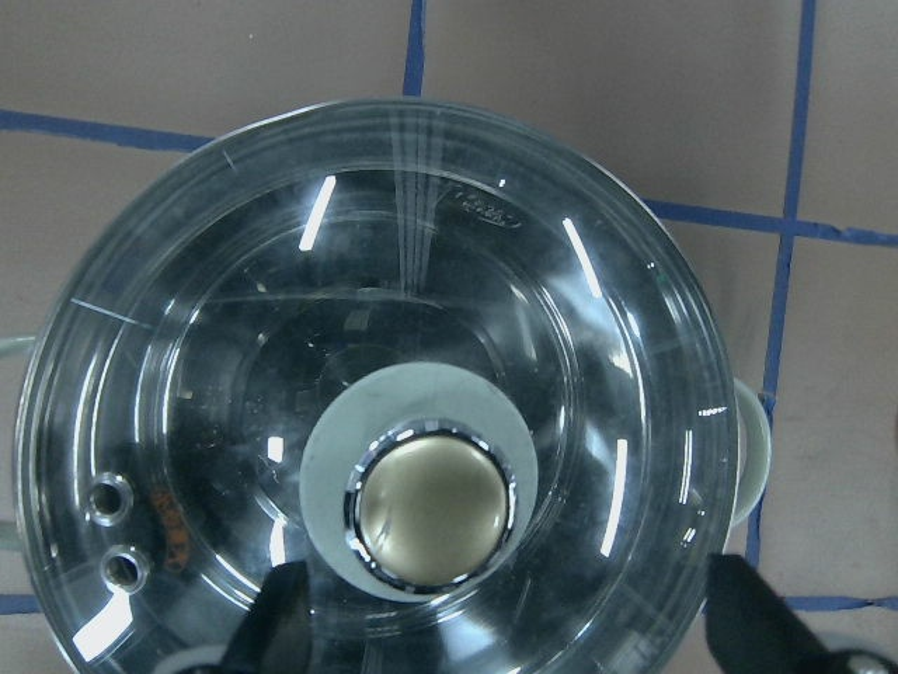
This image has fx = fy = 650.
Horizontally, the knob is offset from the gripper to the left.
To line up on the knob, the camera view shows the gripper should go up.
